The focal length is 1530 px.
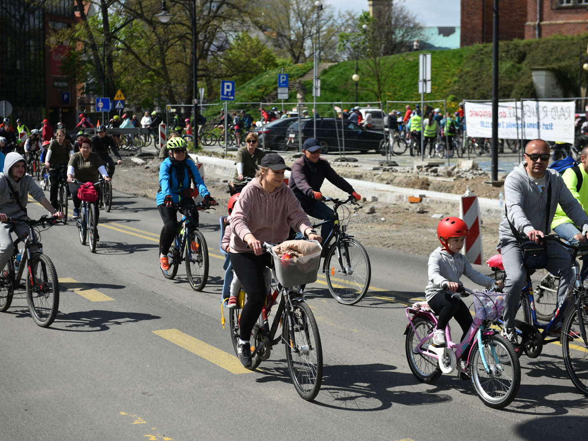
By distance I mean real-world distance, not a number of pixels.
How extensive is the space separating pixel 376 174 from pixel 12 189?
29.8 metres

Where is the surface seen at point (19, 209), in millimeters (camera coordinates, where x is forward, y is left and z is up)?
(16557, 2980, 119)

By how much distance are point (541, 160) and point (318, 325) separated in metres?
4.18

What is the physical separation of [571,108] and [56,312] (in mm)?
25146

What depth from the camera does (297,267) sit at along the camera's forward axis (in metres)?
10.3

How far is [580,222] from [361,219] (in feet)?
68.1

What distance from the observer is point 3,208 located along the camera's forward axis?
1638 cm

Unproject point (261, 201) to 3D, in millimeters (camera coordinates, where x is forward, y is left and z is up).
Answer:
(11389, 242, 143)

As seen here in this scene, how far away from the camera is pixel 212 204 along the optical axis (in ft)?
61.5

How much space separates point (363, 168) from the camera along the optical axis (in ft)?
162

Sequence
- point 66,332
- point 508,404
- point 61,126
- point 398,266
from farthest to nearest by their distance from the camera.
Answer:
point 61,126, point 398,266, point 66,332, point 508,404

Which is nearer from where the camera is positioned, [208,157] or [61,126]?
[61,126]

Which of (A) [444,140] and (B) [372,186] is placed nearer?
(B) [372,186]

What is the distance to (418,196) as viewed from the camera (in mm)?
35710

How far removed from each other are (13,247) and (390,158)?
132 feet

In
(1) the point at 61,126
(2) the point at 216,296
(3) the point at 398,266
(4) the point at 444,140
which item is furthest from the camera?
(4) the point at 444,140

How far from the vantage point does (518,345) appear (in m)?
11.5

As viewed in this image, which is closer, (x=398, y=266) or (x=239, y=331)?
(x=239, y=331)

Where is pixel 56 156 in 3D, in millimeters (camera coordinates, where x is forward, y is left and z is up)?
(31262, 4873, 1308)

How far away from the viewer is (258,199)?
1136 cm

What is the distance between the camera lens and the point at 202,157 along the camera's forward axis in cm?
5863

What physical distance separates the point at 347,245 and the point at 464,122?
4139cm

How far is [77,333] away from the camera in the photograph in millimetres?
14657
